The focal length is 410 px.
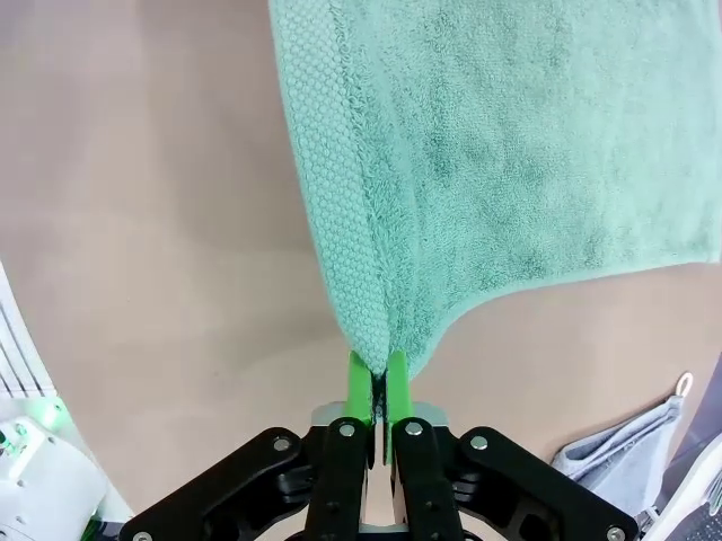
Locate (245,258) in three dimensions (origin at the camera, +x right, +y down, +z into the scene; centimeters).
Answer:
(-5.8, -1.1, 19.9)

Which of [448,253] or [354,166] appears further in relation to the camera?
[448,253]

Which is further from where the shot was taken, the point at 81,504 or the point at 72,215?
the point at 81,504

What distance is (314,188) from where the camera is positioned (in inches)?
4.53

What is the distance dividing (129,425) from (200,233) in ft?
0.48

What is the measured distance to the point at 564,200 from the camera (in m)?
0.20

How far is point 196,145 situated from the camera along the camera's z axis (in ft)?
0.57

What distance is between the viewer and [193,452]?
24.4 centimetres

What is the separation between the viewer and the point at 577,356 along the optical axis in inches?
10.34

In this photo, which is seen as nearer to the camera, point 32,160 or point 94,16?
point 94,16

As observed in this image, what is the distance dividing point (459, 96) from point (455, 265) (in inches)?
3.16

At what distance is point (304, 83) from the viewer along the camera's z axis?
0.342 ft

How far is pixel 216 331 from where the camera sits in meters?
0.21

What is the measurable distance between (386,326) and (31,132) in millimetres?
203

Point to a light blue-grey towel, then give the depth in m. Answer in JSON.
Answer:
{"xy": [619, 450], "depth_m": 0.308}

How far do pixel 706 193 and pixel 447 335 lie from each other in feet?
0.70

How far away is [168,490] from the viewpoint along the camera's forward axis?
0.26m

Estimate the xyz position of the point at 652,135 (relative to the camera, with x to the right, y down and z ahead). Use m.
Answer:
(0.179, -0.090, 0.196)
